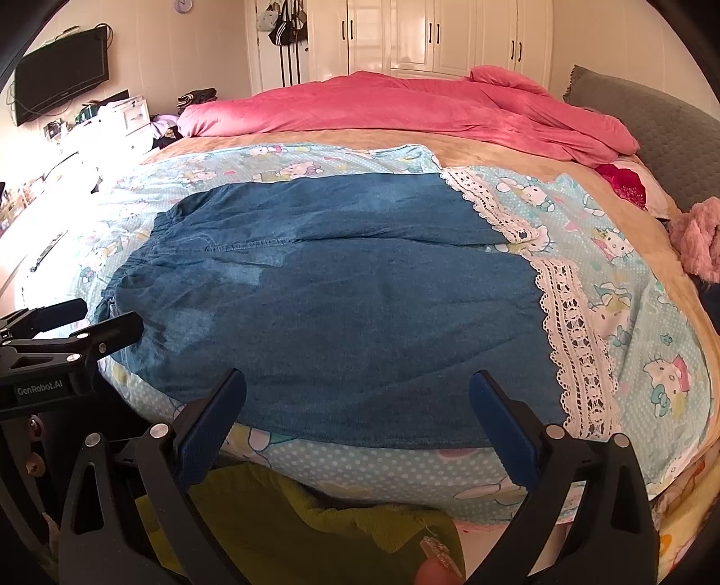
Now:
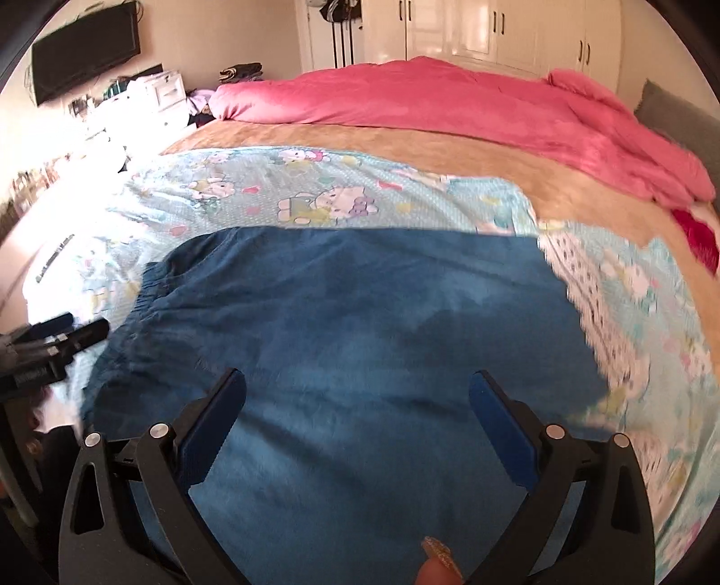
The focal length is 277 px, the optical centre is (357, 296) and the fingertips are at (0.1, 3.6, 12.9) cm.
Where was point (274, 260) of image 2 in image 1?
[255, 195]
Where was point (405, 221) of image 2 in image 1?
[342, 173]
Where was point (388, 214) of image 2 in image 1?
[330, 171]
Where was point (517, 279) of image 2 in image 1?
[423, 192]
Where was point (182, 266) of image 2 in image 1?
[186, 211]
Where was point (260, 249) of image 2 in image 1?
[245, 192]
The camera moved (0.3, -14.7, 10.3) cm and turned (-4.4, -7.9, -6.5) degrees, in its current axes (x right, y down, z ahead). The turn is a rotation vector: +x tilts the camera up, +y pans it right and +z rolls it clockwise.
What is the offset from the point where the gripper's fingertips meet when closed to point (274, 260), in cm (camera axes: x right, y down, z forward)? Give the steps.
Match in image 1: (255, 195)
Lens distortion: too large to triangulate
Depth by eye ≈ 25.0 cm
Right of the camera ≈ -7.8 cm
Down from the camera ≈ -3.3 cm
Offset = (right, down, depth) − fingertips = (-7.8, -3.3, 25.0) − (0.1, 3.6, 12.9) = (-7.9, -6.9, 12.1) cm
Would the fingertips close on that exact spot? no
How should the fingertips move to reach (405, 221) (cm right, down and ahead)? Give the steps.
Match in image 1: (342, 173)
Lens distortion: too large to triangulate
Depth by eye ≈ 30.5 cm
Right of the camera ≈ 5.5 cm
Down from the camera ≈ -8.5 cm
Offset = (right, down, depth) − fingertips = (5.5, -8.5, 30.5) − (0.1, 3.6, 12.9) = (5.4, -12.1, 17.6) cm
Would the fingertips close on that exact spot? no
